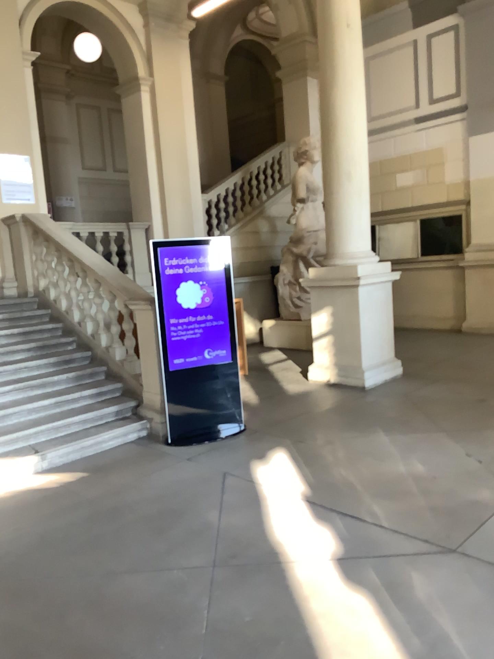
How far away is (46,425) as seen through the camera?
4.84m

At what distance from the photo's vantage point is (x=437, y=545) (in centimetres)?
282

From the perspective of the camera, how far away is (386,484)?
11.8 feet

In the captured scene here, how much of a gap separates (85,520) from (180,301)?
6.87 feet

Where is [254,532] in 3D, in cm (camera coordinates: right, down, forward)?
(5, 121, 308)

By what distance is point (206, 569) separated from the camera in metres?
2.76

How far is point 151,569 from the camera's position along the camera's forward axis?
2.79m

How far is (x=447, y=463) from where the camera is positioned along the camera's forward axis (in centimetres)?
389

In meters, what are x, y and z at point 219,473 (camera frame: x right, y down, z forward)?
(-0.20, 1.13, 4.00)

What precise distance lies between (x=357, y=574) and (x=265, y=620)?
1.80 feet

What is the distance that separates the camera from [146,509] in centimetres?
348

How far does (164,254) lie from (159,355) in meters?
0.91

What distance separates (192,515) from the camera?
11.0 ft

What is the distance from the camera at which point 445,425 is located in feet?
15.4

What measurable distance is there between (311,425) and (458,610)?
2.67 metres

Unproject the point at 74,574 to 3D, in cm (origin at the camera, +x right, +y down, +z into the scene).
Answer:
(-89, 131, 280)

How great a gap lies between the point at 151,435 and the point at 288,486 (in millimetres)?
1709

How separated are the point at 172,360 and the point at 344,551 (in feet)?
8.17
